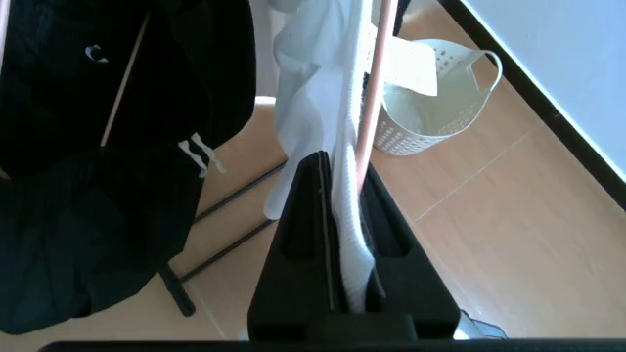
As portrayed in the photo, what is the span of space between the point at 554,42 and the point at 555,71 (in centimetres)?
12.2

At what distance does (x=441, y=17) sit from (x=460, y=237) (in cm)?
107.3

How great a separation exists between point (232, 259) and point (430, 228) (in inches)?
31.44

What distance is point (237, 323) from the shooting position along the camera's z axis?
111.0 centimetres

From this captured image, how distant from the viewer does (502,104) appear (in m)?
1.439

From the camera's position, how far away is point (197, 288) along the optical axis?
1142 mm

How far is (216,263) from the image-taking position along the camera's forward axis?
3.849ft

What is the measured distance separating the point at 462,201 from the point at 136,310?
1.332 m

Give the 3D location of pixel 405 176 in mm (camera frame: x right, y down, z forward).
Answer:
(407, 1, 1339)

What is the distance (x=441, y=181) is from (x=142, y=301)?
4.140ft

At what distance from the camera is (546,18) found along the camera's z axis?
1177 mm

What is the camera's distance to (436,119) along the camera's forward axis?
4.306ft

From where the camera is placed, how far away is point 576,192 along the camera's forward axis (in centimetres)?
134.7

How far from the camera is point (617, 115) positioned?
3.799 feet

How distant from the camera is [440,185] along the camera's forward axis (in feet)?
4.381

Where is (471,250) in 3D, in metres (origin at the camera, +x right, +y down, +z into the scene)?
(0.657, 0.303, 1.263)

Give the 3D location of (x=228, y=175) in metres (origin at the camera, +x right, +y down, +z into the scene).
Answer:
(-0.327, -0.003, 1.268)

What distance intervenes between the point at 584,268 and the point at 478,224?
18.10 inches
